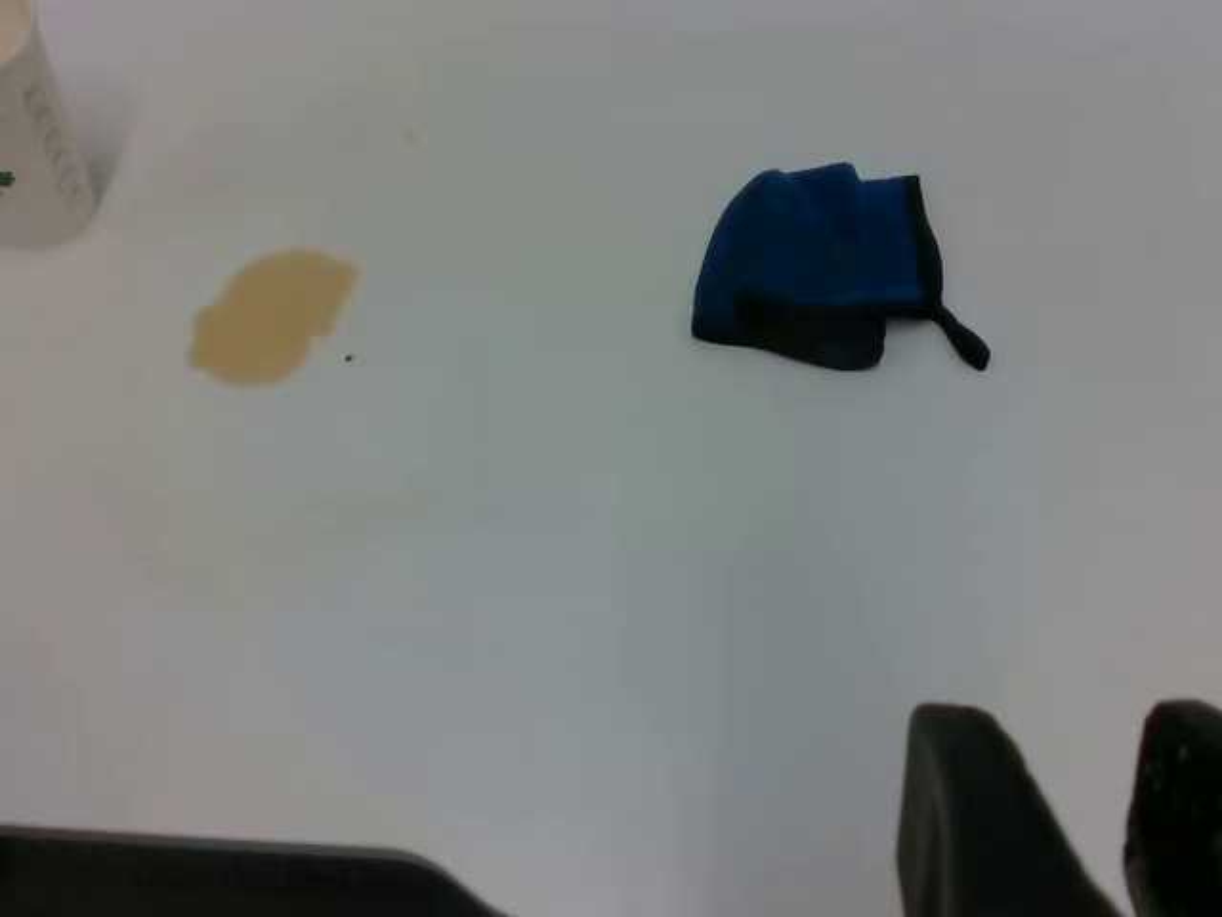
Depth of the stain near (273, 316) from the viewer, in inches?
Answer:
24.5 in
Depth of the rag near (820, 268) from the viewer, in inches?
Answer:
24.0 in
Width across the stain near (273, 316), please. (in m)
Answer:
0.097 m
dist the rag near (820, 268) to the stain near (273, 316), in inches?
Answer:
11.4 in
